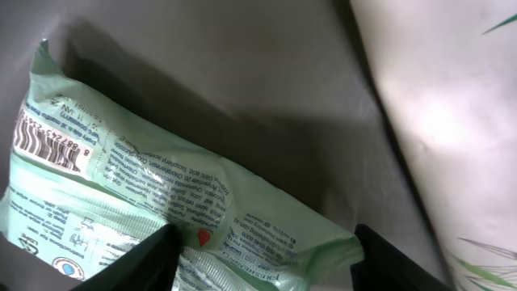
how far left or right do the fingers have to go to be in line with the teal wipes packet at pixel (x=111, y=179)
A rough figure will do. Reply in plain English. 2 in to the left, approximately.
Work out whether, in its camera frame, the gripper shifts up or down to point straight at the teal wipes packet at pixel (x=111, y=179). Reply in plain English. Shift up.
